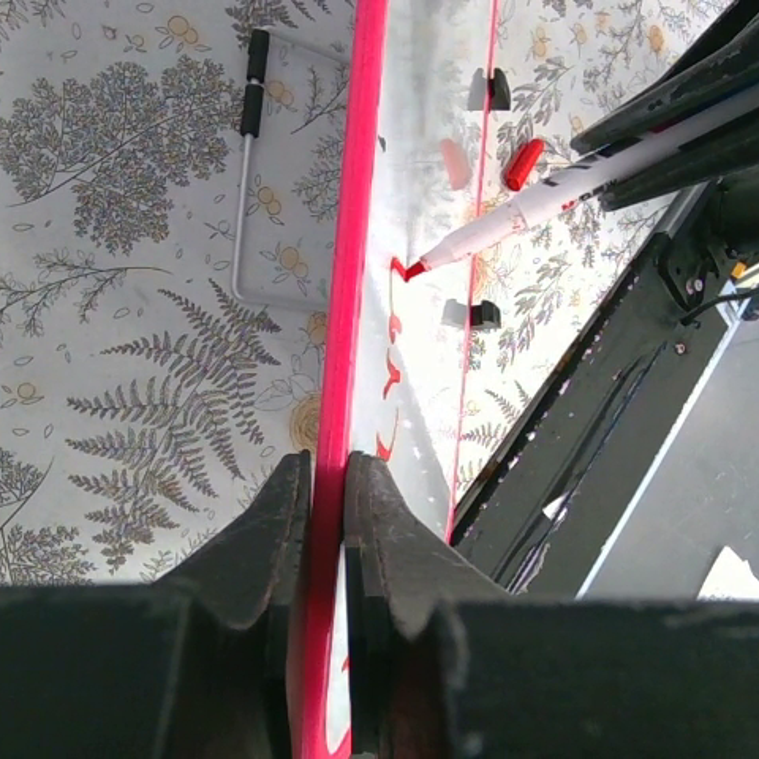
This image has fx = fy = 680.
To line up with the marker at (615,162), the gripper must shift right.
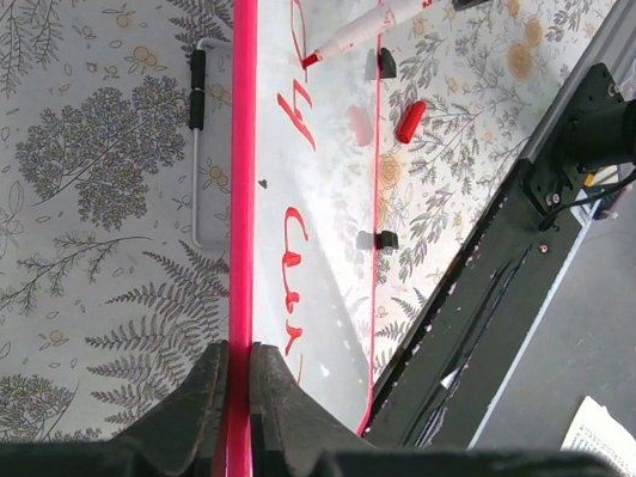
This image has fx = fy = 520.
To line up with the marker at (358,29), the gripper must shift right.
